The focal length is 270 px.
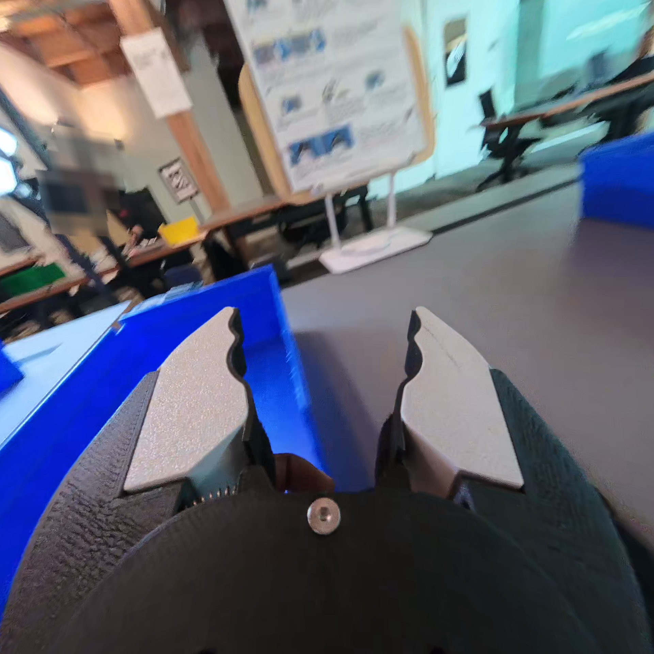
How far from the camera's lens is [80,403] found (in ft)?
0.82

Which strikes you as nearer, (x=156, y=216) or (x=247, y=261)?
(x=156, y=216)

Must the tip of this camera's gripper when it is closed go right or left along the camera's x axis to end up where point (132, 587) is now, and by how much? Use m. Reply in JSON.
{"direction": "left", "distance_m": 0.029}

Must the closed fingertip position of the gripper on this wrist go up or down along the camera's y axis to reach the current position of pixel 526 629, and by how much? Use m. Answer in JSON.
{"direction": "down", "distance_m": 0.051}

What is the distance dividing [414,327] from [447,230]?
57.9cm

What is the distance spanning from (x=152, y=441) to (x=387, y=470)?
56 millimetres

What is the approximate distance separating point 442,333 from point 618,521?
165 millimetres

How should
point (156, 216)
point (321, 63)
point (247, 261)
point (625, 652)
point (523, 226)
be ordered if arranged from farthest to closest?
point (247, 261)
point (156, 216)
point (523, 226)
point (321, 63)
point (625, 652)

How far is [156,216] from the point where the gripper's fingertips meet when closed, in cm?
267.7

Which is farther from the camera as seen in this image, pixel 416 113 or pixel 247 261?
pixel 247 261

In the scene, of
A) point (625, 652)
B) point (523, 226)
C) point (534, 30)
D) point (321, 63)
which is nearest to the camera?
point (625, 652)

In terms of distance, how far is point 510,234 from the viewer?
50.0cm

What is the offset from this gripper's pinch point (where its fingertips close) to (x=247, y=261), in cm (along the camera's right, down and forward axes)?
(-79.5, -64.9, 261.4)

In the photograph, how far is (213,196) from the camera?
2445 mm

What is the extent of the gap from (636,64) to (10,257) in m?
5.43

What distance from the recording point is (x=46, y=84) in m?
4.02

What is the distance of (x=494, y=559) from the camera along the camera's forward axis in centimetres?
4.4

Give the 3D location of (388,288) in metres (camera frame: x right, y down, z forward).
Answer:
(0.102, -0.063, 0.451)

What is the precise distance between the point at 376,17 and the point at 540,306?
557 mm

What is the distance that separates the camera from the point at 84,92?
478.5cm

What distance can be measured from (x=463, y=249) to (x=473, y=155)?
5603 mm

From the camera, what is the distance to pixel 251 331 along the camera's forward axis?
1.336 feet

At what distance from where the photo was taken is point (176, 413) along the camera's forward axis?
7.3 centimetres

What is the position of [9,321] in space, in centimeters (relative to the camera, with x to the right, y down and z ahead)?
(-195.8, -3.5, 169.0)

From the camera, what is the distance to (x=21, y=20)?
287.1 centimetres

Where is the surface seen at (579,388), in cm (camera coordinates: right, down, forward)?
(20.3, 5.0, 22.1)

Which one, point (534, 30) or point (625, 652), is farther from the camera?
point (534, 30)
